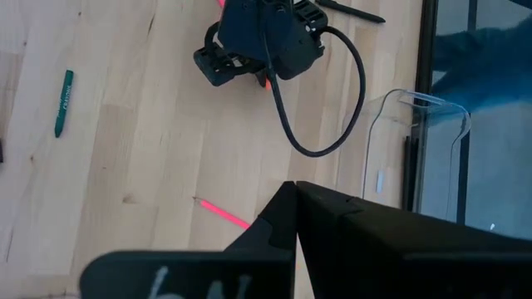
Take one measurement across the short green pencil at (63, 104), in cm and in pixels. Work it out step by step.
Real size ~ 9.0 cm
Edges: (57, 137), (70, 70)
Size in the image = sqrt((70 - 57)**2 + (137 - 70)**2) = 68 px
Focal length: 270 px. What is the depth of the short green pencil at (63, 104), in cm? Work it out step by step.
Distance = focal length * real size / size in the image = 270 * 9.0 / 68 = 35.7 cm
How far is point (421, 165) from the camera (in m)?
0.51
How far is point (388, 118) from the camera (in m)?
0.51
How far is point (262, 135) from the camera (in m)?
0.43
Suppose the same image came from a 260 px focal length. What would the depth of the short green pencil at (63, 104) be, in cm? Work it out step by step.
Distance = focal length * real size / size in the image = 260 * 9.0 / 68 = 34.4 cm
